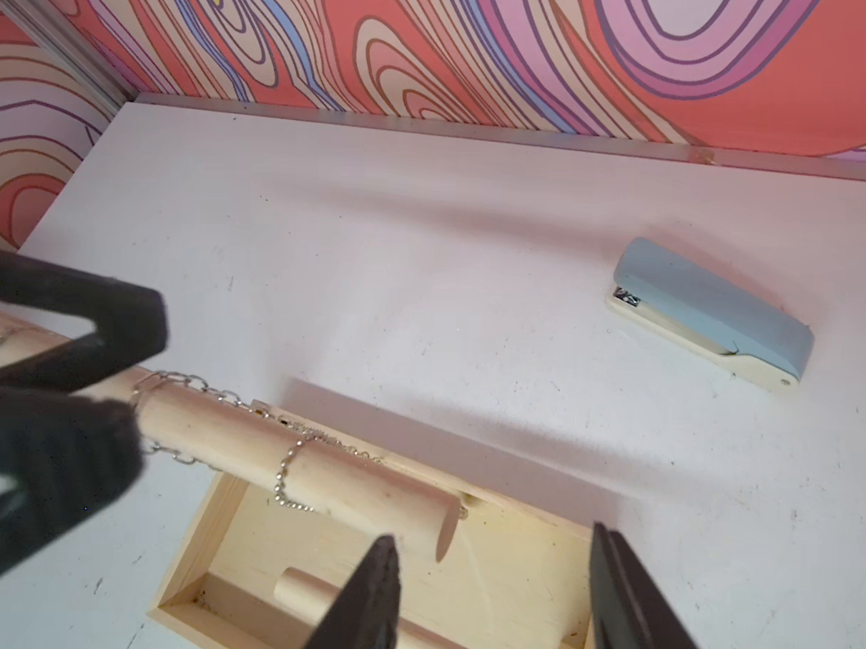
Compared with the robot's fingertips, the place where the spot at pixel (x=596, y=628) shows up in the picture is lower.
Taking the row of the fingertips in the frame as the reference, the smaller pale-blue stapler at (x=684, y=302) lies above it.
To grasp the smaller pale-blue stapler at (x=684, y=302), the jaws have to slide right.
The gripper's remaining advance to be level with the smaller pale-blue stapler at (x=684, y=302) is 246 mm.
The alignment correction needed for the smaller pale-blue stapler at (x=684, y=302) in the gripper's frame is 130 mm to the right and 78 mm down.
